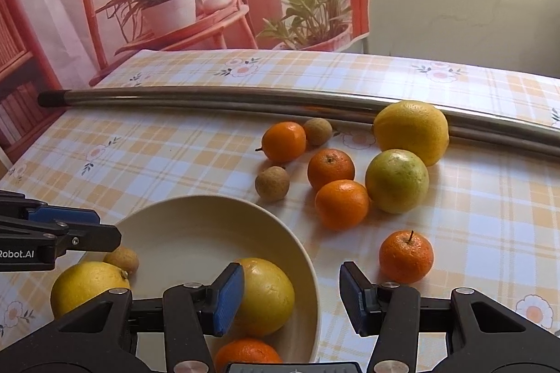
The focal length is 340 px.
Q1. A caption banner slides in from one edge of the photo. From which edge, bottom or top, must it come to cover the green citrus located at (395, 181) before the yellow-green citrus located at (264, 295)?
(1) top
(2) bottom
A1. 1

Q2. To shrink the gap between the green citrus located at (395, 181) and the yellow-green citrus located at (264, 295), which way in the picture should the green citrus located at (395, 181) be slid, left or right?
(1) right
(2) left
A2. 2

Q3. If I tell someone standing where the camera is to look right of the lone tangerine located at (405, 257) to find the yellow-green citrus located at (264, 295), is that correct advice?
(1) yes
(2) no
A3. 2

